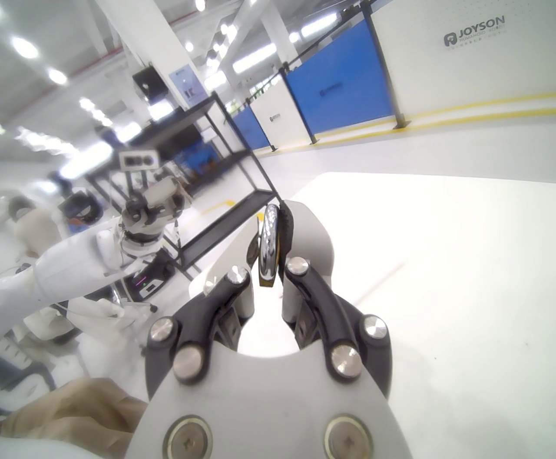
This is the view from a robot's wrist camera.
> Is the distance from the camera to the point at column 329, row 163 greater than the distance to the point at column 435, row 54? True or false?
True.
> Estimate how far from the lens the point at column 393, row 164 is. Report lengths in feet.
Roughly 5.5 ft.
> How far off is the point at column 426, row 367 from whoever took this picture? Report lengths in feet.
Roughly 0.7 ft.
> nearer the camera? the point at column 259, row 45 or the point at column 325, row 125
The point at column 325, row 125.
